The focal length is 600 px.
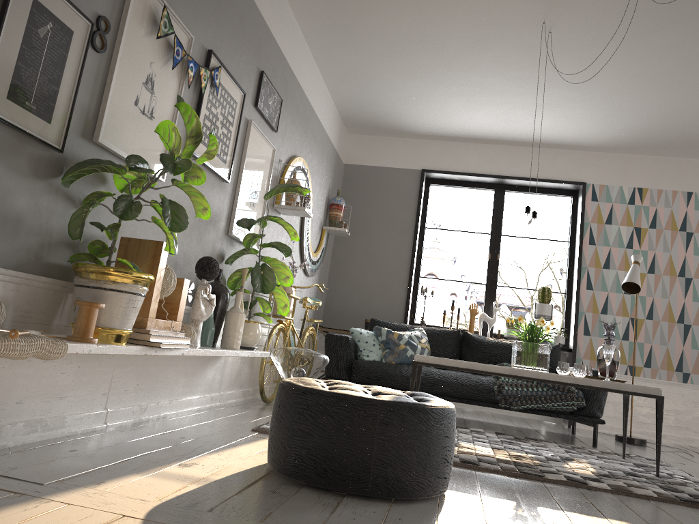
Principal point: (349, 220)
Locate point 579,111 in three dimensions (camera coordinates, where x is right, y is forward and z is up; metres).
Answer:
(2.22, 5.83, 1.05)

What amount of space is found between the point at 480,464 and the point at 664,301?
169 inches

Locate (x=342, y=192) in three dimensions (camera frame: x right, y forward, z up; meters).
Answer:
(-0.09, 7.19, 0.34)

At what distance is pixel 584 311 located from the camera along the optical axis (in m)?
6.45

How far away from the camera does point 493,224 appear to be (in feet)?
23.0

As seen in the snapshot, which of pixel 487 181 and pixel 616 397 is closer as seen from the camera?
pixel 616 397

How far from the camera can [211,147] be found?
2396 mm

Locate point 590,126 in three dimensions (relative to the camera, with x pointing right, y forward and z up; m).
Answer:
(2.45, 6.14, 0.96)

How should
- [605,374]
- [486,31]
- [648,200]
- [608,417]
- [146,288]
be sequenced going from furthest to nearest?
[648,200]
[608,417]
[486,31]
[605,374]
[146,288]

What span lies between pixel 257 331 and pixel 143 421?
3.15 feet

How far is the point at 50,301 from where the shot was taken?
2273mm

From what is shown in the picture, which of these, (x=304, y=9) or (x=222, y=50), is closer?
(x=222, y=50)

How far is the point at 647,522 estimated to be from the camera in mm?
2323

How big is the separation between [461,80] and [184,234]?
3238mm

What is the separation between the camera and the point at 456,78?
550 centimetres

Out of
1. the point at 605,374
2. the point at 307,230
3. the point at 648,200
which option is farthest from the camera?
the point at 648,200

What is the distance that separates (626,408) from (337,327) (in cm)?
339

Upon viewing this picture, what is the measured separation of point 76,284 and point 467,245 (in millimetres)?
36429

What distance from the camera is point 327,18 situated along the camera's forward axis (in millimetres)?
4782

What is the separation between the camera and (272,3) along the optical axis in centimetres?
431

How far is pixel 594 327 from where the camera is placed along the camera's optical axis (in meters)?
6.39

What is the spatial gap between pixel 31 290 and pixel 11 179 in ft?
1.37
